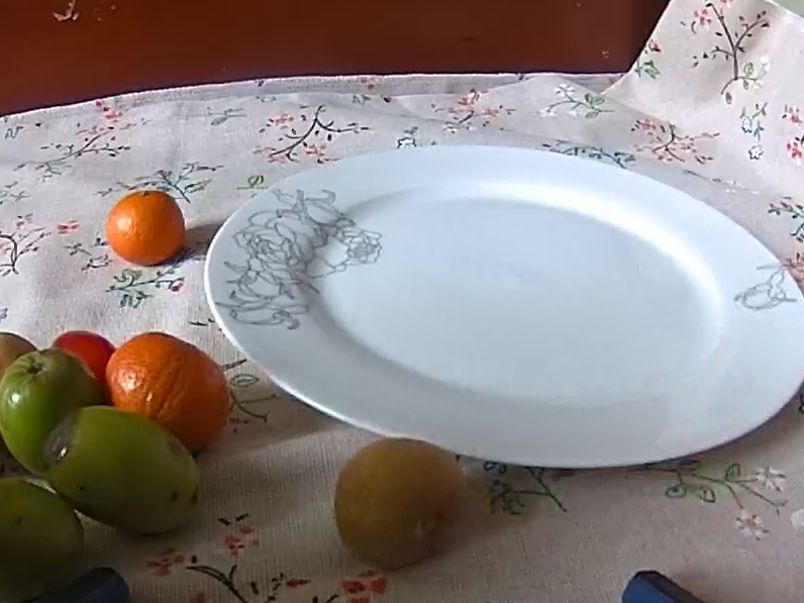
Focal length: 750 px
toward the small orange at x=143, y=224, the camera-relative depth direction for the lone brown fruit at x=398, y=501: farther
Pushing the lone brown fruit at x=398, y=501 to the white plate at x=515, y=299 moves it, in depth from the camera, farther
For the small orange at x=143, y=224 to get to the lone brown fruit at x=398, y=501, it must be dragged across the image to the right.
